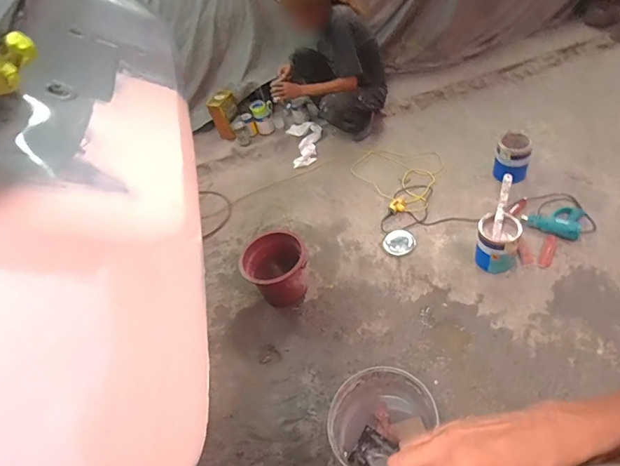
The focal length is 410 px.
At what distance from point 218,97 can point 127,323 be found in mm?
2205

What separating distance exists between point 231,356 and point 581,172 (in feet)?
6.05

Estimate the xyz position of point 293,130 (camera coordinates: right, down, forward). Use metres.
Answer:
(-0.089, -0.608, 2.434)

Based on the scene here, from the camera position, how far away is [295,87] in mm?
2116

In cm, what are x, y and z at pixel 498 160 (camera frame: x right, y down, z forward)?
(89.5, -34.4, 185.0)

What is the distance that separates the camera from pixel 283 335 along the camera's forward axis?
1.74 metres

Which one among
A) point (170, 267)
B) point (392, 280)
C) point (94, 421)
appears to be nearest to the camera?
point (94, 421)

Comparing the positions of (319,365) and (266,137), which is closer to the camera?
(319,365)

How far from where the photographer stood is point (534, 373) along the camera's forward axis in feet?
4.39

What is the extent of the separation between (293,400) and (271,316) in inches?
15.64

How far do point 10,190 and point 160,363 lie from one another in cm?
20.2

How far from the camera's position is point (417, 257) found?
1749 mm

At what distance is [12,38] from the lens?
18.12 inches

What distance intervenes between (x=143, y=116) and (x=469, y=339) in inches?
52.27

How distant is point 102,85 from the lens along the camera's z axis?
571 mm

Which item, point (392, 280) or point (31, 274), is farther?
point (392, 280)

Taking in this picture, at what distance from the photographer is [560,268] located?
158.6 centimetres

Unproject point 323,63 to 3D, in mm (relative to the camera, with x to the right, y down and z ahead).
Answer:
(72, -862, 2078)

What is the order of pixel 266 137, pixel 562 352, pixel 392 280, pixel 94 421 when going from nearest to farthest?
1. pixel 94 421
2. pixel 562 352
3. pixel 392 280
4. pixel 266 137

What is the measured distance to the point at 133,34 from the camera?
29.23 inches

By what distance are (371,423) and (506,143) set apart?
4.560 ft

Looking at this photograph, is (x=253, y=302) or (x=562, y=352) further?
(x=253, y=302)

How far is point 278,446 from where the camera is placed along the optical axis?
138.4 centimetres
